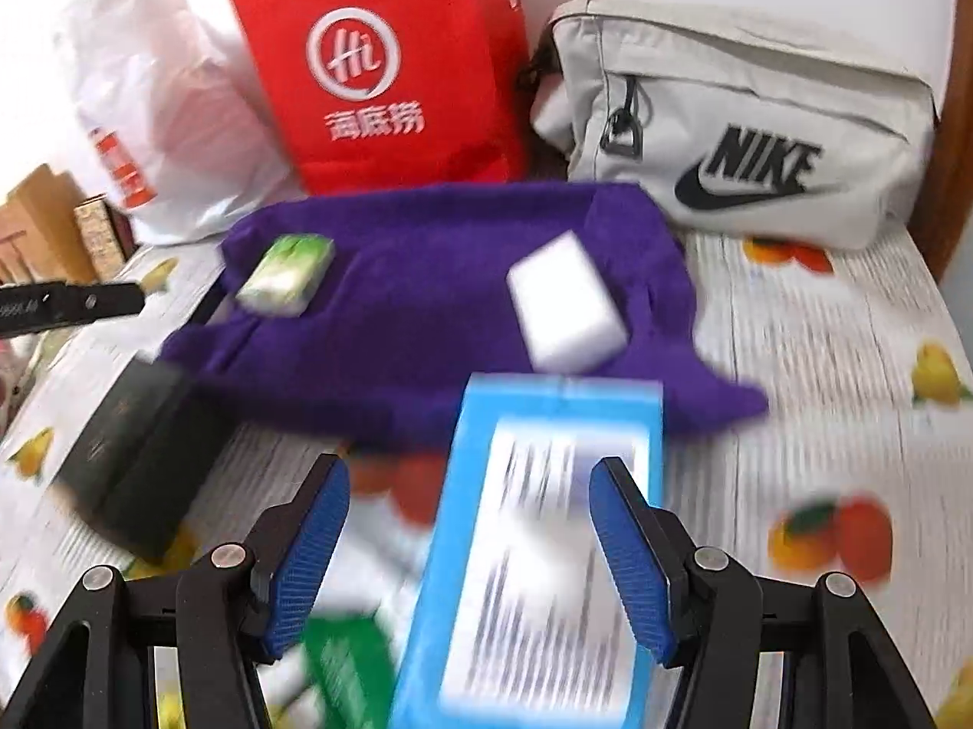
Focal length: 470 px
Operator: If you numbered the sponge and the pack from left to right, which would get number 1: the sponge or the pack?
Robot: The pack.
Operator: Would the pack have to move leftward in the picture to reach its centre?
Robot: No.
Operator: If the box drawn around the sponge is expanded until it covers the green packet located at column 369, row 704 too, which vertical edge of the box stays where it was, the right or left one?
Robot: Right.
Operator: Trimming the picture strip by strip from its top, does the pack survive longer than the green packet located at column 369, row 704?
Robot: No.
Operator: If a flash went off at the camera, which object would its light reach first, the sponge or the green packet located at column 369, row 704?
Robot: The green packet.
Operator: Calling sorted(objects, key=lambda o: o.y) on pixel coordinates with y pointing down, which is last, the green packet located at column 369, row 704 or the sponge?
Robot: The green packet.
